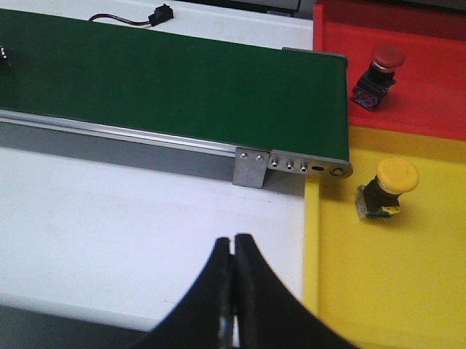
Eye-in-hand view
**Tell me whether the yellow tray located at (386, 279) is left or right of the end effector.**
Right

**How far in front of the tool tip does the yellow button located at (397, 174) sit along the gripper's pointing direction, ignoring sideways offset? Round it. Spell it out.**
Twenty-one centimetres

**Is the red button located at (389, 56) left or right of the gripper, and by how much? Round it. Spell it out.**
Right: eighteen centimetres

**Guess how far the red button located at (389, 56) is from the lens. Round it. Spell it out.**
Forty-two centimetres

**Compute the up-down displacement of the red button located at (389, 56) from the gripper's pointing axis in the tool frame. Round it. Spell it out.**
Up: four centimetres

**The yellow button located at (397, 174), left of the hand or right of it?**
Right

